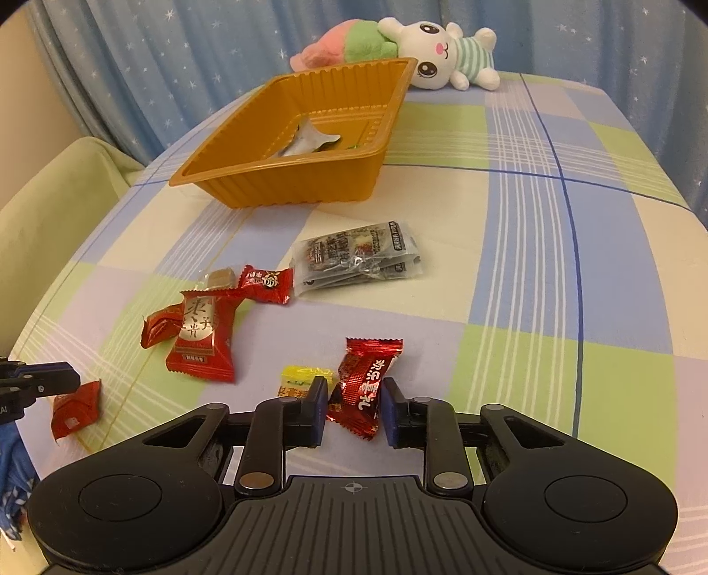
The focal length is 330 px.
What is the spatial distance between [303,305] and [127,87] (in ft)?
4.373

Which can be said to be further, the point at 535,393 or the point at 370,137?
the point at 370,137

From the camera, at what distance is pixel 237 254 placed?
0.274 meters

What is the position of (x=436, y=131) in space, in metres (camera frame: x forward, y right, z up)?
(0.337, 0.097, 0.202)

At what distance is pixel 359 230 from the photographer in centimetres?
22.6

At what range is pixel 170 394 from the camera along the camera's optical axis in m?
0.202

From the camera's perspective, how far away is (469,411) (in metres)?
0.158

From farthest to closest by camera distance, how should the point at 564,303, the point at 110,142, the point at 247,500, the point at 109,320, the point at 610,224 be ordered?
the point at 110,142 → the point at 109,320 → the point at 610,224 → the point at 564,303 → the point at 247,500

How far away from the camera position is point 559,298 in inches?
7.17

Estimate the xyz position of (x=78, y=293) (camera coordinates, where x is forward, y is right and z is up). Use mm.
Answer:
(318, -354, 16)

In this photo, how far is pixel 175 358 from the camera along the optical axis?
7.66 inches

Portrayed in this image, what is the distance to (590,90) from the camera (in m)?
0.386

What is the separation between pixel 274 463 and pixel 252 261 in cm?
22.3

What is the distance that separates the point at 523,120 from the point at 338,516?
1.447ft

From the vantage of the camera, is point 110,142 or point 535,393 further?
point 110,142

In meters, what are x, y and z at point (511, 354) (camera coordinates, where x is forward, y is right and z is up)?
(0.170, 0.089, -0.027)

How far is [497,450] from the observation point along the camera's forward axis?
2.72 inches

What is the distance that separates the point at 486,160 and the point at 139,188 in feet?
1.723

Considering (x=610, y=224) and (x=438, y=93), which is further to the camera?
(x=438, y=93)

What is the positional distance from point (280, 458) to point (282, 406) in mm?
25

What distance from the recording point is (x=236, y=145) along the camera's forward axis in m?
0.338

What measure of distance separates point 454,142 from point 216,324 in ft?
0.967

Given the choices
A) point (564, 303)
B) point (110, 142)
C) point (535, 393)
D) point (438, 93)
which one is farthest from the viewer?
point (110, 142)
